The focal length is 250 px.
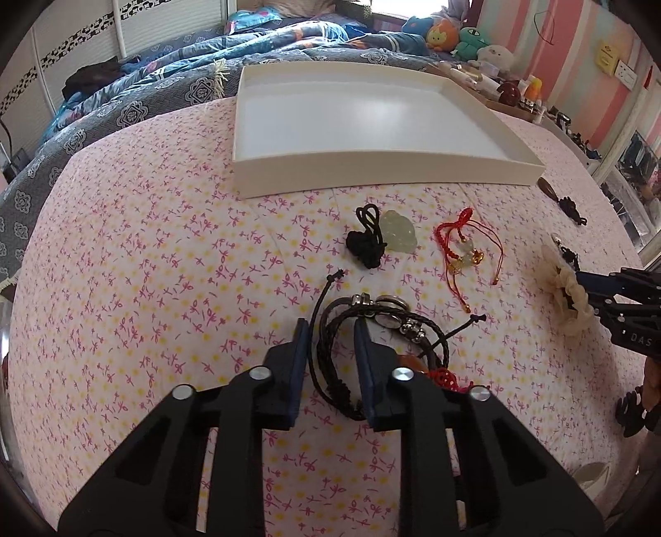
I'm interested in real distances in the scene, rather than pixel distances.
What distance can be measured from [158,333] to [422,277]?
16.2 cm

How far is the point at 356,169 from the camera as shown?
0.17 meters

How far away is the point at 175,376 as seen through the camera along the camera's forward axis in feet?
0.35

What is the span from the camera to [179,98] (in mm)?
402

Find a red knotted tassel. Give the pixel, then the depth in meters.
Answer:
[448, 378], 0.107 meters

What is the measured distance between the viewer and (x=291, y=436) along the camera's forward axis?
10.2cm

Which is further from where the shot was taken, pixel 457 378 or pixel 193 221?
pixel 193 221

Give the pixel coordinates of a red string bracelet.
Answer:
(463,244)

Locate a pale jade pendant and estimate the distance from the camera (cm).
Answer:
(399, 234), 16.0 cm

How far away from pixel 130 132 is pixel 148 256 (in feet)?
0.76

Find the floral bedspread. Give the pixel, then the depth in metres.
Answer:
[145,269], 0.137 metres

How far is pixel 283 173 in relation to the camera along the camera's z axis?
15.9 centimetres

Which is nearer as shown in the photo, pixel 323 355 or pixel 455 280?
pixel 323 355

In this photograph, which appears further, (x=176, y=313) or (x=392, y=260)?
(x=392, y=260)

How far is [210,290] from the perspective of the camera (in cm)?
13.6

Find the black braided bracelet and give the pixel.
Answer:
[374,326]

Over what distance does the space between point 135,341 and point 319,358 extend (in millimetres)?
110

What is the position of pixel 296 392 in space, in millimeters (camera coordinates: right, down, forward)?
(-11, 41, 74)

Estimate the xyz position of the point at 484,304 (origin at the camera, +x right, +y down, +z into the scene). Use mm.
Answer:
(103, 27, 147)

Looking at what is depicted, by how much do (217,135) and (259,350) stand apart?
209 millimetres

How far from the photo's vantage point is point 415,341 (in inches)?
4.97

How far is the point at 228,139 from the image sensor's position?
8.25 inches
